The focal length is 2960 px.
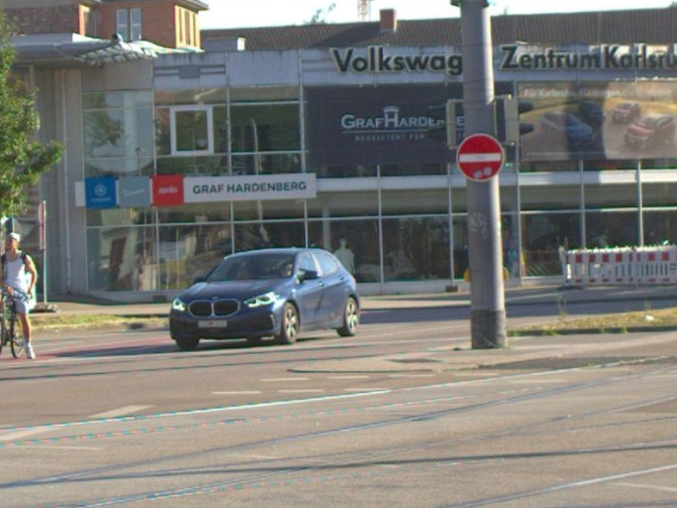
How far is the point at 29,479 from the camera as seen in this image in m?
19.8

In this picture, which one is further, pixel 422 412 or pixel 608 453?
pixel 422 412

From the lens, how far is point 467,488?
17.9 metres

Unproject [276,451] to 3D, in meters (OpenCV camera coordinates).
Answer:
(-0.46, 1.44, 21.82)

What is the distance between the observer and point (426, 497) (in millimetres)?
17392

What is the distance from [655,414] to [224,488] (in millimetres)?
7309

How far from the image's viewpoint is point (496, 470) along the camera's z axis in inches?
765

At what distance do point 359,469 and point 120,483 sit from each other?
5.57 feet

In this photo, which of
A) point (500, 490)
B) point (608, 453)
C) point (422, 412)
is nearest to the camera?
point (500, 490)

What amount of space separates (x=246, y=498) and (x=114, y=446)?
541cm

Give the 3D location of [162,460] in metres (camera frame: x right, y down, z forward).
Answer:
(-1.27, 1.48, 21.31)

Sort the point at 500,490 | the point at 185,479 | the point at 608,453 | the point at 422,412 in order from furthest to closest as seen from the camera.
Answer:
the point at 422,412, the point at 608,453, the point at 185,479, the point at 500,490

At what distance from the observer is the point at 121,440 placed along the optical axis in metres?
23.5

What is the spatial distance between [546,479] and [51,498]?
10.1ft

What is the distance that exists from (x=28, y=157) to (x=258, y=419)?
140 feet

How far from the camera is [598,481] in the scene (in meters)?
18.2

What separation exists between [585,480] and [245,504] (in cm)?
223

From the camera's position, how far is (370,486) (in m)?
18.4

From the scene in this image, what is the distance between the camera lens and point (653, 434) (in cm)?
2245

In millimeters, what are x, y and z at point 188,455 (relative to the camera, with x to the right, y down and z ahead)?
(-1096, 1462, 21625)

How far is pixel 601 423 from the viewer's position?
24.0 meters

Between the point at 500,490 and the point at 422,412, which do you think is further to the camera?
the point at 422,412

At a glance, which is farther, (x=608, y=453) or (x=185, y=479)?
(x=608, y=453)
